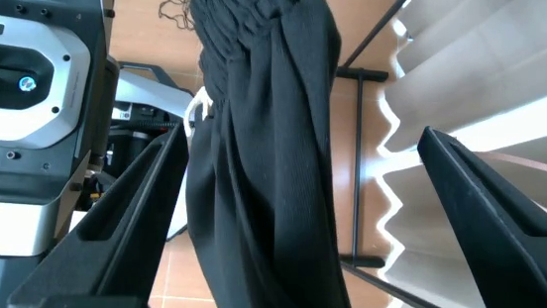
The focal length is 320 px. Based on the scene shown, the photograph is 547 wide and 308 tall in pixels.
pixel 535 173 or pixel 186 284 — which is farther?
pixel 186 284

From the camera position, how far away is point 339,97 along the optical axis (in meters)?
1.272

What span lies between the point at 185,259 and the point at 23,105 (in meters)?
0.922

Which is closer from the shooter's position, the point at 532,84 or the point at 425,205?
the point at 532,84

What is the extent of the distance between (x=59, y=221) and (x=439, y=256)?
1011mm

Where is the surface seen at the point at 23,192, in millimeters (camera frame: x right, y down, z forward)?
(-262, 40, 335)

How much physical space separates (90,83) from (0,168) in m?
0.129

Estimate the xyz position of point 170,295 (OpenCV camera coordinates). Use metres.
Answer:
(-0.365, 0.505, 1.138)

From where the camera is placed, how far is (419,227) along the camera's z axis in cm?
108.1

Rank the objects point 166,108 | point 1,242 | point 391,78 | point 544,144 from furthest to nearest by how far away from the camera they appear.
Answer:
point 391,78
point 166,108
point 544,144
point 1,242

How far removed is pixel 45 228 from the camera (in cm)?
31.7

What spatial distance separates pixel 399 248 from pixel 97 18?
120.4 cm

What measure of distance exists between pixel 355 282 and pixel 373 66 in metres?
0.851

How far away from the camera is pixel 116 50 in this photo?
1.196m

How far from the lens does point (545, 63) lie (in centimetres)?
65.1

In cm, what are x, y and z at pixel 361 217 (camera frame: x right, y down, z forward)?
(34.8, 25.1, 125.7)

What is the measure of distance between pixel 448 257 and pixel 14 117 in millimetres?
1049

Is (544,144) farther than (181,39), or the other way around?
(181,39)

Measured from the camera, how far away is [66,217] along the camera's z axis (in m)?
0.350

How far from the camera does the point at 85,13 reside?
1.241ft

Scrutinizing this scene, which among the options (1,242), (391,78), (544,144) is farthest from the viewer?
(391,78)

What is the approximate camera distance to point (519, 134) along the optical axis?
2.261ft

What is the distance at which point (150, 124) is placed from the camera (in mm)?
952
